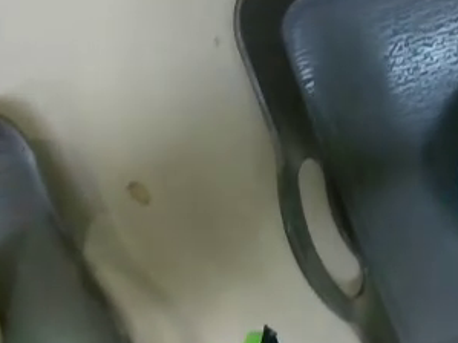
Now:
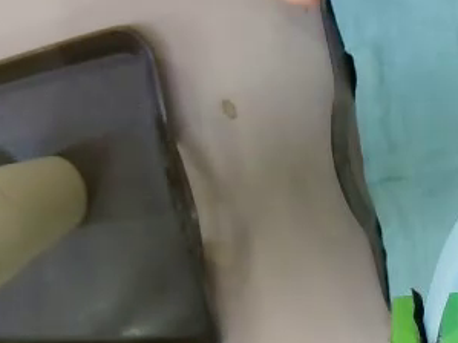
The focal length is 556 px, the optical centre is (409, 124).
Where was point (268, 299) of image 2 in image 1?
out of view
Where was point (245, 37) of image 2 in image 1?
[139, 95]
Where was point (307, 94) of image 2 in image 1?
[233, 157]
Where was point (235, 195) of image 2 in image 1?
[170, 294]
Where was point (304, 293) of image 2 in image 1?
out of view
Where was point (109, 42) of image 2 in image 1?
out of view
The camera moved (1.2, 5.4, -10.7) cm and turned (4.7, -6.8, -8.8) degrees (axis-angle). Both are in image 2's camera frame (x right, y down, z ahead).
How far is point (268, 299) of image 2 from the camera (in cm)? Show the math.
Same point in image 1: out of view, so can't triangulate
Depth ≈ 44.0 cm
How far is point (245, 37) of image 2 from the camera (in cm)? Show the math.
Same point in image 1: (139, 95)
Lens distortion: too large to triangulate
Depth ≈ 41.2 cm
